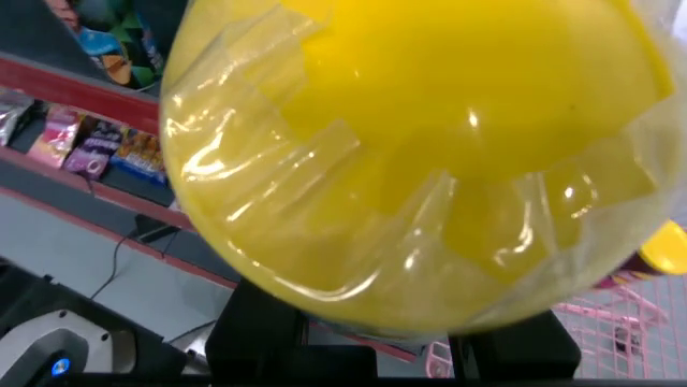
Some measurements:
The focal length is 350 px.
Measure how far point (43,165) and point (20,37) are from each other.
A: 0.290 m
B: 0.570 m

B

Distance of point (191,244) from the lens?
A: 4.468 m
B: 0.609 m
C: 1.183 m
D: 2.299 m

C

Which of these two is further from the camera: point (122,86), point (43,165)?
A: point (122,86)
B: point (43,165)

B

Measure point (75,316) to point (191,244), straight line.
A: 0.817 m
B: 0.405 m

A

